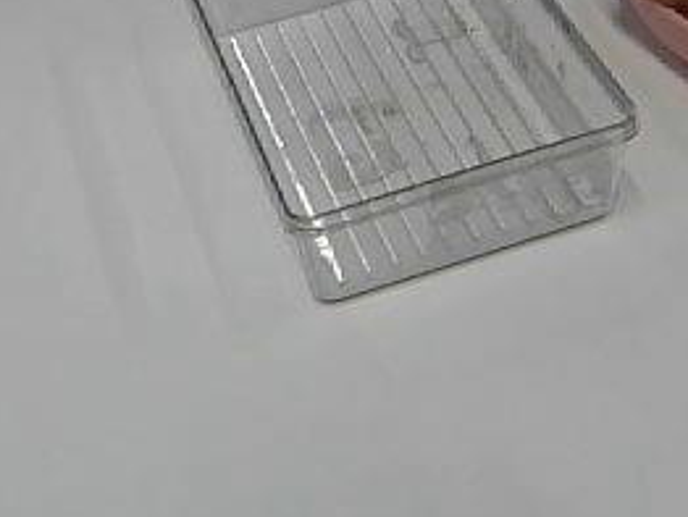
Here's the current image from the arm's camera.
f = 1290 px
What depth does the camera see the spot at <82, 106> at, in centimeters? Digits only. 57
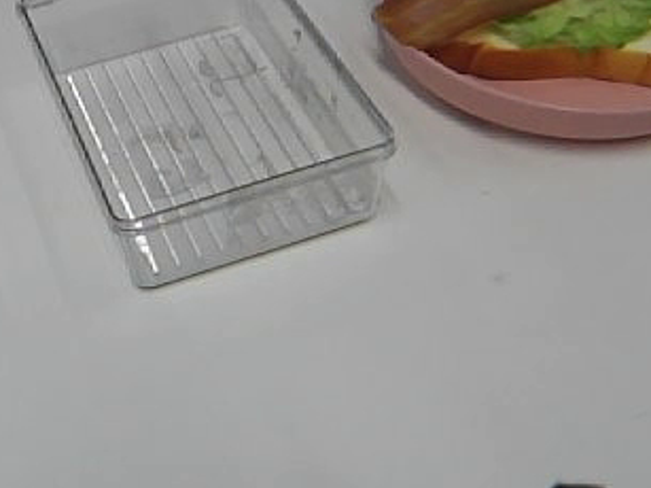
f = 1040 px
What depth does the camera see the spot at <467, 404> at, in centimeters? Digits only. 43
